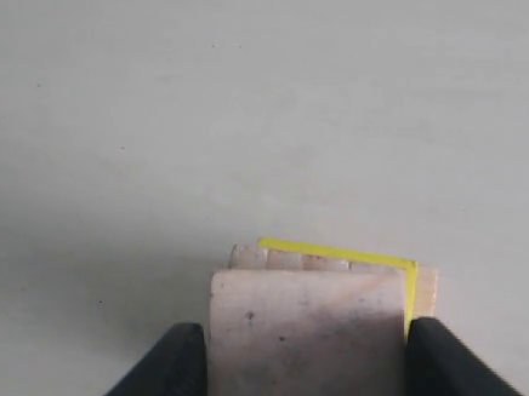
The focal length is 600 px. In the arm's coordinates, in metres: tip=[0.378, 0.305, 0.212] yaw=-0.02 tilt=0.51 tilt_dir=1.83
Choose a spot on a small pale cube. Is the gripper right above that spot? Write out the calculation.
Small pale cube: at (307, 368)
Spot straight below the gripper: (305, 367)
Offset right in the picture ≈ 0.001 m
Offset up in the picture ≈ 0.000 m
Picture right, in the arm's axes = (cos(yaw), sin(yaw)) = (cos(-0.02), sin(-0.02)) = (1.000, -0.020)
Picture up, in the arm's axes = (-sin(yaw), cos(yaw)) = (0.020, 1.000)
Move = offset right × picture right + offset up × picture up = 0.001 × (1.000, -0.020) + 0.000 × (0.020, 1.000) = (0.001, 0.000) m
Target = tip + move = (0.378, 0.305) + (0.001, 0.000) = (0.379, 0.305) m
Length of the move = √(0.001² + 0.000²) = 0.001 m
Lined up (within 0.02 m)? 0.001 < 0.02, so yes
